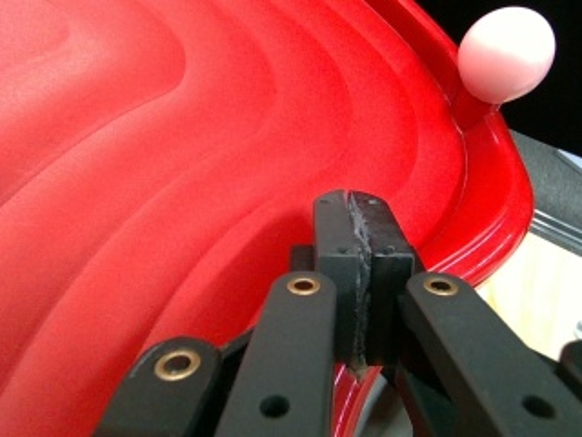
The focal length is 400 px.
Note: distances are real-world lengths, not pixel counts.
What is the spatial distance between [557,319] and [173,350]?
20.07 inches

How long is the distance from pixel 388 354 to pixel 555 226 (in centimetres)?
136.8

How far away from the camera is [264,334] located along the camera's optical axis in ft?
0.206

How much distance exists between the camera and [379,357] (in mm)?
85

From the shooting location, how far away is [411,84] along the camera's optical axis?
0.167m

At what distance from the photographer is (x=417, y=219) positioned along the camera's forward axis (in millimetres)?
138

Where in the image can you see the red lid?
(104, 182)

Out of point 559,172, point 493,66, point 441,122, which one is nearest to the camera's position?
point 493,66

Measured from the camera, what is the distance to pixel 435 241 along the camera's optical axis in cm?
13.0

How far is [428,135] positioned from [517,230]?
5.3 cm

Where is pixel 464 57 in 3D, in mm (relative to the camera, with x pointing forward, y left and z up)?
(139, -63, 58)

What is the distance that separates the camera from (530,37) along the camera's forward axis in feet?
0.417

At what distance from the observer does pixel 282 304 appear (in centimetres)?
6.9

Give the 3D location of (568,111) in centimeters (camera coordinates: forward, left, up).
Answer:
(84.6, -61.8, 23.7)

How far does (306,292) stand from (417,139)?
10.5 centimetres

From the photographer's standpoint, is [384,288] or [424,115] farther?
[424,115]

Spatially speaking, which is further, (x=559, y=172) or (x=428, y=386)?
(x=559, y=172)

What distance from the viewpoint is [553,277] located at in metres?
0.472

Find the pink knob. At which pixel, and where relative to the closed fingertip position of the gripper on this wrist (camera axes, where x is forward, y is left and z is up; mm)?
(506,53), offset (19, -58, 58)
